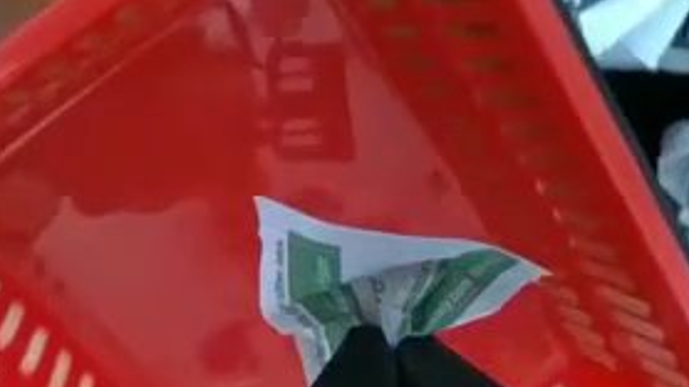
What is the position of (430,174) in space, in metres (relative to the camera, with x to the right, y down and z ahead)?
(0.018, -0.004, 0.177)

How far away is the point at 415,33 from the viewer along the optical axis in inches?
5.86

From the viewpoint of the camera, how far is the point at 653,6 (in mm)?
145

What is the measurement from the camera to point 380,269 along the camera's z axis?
0.368 ft

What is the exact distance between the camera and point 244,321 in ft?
0.57

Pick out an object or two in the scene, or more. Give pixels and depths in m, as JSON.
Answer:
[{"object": "small crumpled white-and-green packet", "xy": [382, 276], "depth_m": 0.113}]

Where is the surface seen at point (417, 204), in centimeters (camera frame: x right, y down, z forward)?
(1.6, 0.3, 17.9)

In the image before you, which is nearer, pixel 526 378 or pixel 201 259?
pixel 201 259

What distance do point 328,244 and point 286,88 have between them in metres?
0.06

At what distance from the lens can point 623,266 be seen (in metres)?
0.15

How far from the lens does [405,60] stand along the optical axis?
159 millimetres

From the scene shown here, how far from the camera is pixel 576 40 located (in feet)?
0.40

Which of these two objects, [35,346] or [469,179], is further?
[469,179]

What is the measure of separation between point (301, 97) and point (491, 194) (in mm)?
45

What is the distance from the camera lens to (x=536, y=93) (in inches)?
5.06

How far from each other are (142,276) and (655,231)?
0.324 ft

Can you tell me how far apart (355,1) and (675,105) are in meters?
0.07
